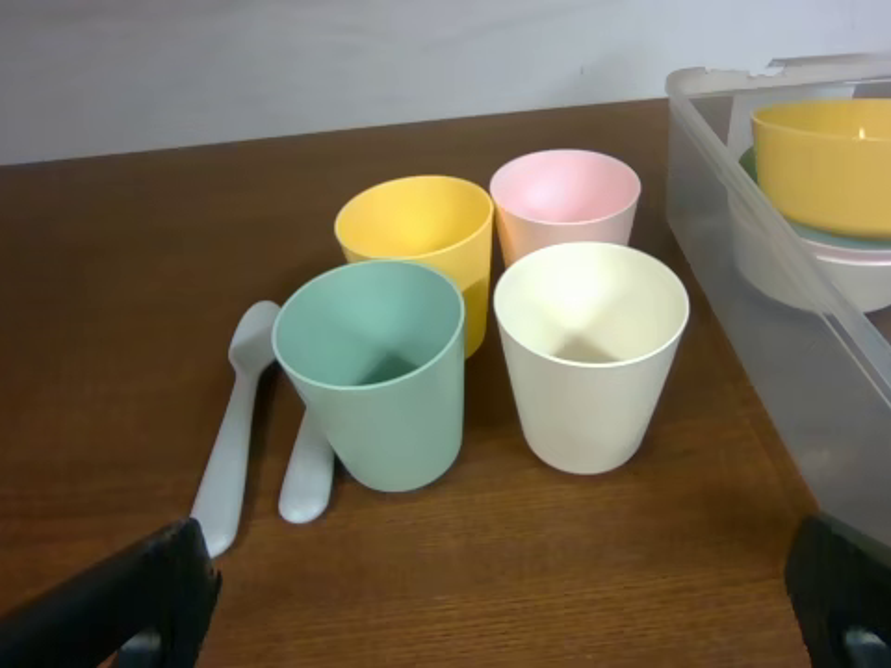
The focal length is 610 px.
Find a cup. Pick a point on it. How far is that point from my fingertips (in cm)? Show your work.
Where the fingertips would meet: at (501, 548), depth ≈ 9.5 cm
Cup: at (589, 299), depth ≈ 27.7 cm
Forward = object depth - fingertip depth = 27.7 - 9.5 = 18.2 cm
Right of the fingertips ≈ 3.9 cm
Down from the fingertips ≈ -5.0 cm
Distance = √(forward² + right² + down²) = √(18.2² + 3.9² + (-5.0)²) = 19.3 cm
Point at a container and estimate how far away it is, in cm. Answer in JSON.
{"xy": [873, 383], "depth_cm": 19.6}
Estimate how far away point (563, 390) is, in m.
0.224
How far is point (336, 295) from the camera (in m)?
0.262
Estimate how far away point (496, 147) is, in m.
0.535
